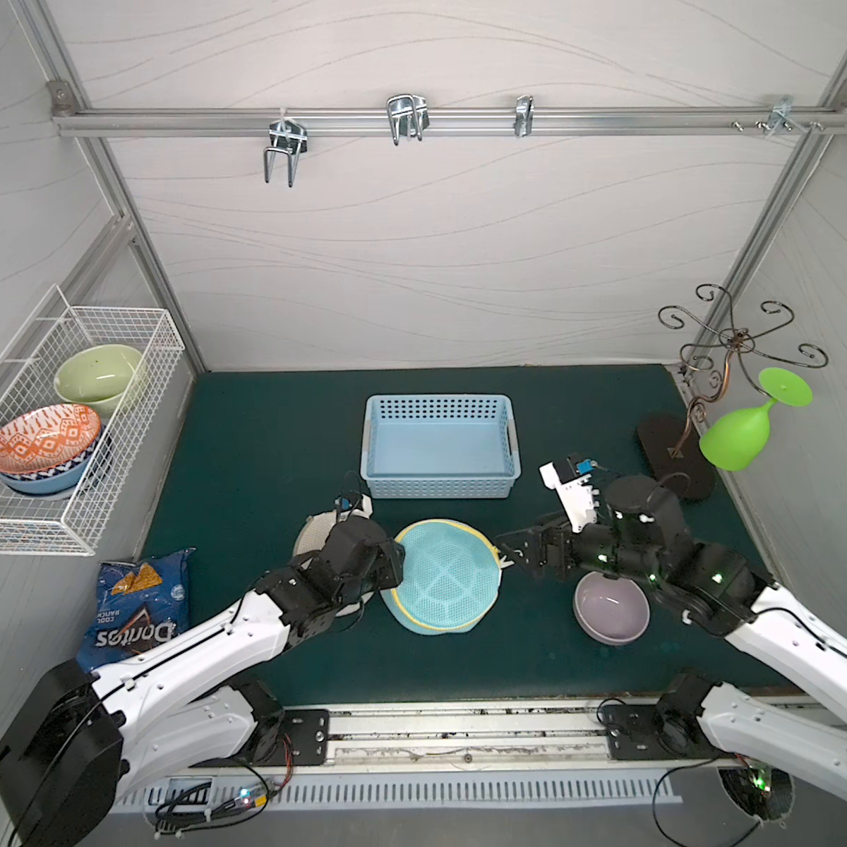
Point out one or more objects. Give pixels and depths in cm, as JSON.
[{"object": "green ceramic bowl", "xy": [98, 376], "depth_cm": 74.9}, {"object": "copper wire glass stand", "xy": [699, 361], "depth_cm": 123.4}, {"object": "blue bowl", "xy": [63, 483], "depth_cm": 58.5}, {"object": "orange patterned bowl", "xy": [77, 427], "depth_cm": 66.1}, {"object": "green plastic wine glass", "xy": [735, 439], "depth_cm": 81.6}, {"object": "white cable duct", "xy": [289, 791], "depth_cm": 71.4}]
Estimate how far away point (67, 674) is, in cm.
43.4
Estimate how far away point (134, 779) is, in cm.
47.4
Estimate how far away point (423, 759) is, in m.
0.744
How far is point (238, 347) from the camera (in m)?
1.213
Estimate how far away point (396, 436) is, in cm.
110.5
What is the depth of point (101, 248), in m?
0.873
